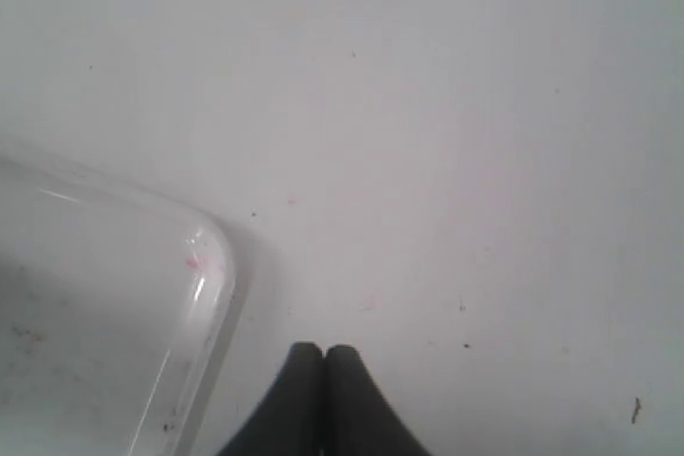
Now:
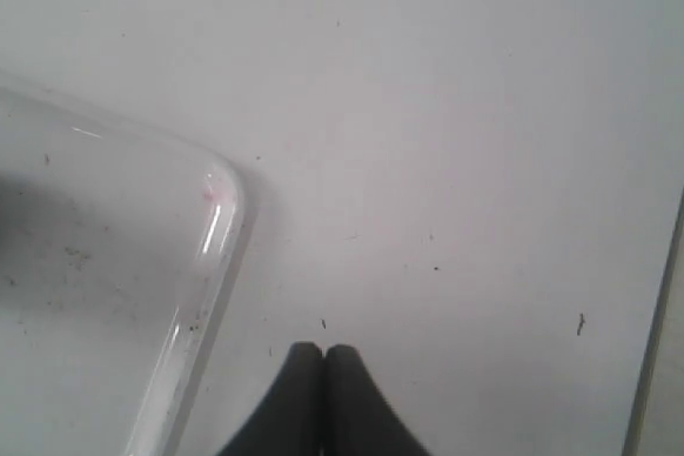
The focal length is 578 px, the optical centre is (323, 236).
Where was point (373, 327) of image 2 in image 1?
hidden
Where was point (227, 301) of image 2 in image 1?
[211, 391]
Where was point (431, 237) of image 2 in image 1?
[461, 311]
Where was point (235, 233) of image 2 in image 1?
[223, 307]
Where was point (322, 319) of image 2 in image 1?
hidden
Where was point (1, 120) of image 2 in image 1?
out of view
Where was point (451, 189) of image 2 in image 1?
[486, 252]
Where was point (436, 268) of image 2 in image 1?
[467, 345]
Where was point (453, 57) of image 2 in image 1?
[490, 91]
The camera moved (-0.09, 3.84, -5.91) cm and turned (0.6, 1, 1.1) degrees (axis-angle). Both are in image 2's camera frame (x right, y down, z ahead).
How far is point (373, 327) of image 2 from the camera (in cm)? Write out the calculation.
Match in image 1: hidden, so can't triangulate
Depth by eye ≈ 34.1 cm
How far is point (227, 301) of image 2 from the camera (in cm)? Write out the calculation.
Match in image 1: (211, 391)
Lens distortion: small
With the camera's turn undone = (211, 391) rotated by (-0.6, -1, -1.1) degrees = (203, 400)
Parallax in y = 400 - 301 = 99 px
Pixels from centre = 400 - 236 = 164 px
Depth = (focal length × move down - pixels from centre × move ahead) / parallax = (578 × 3.84 - 164 × (-5.91)) / 99 = (2219.52 - (-969.24)) / 99 = 3188.76 / 99 = 32.2 cm
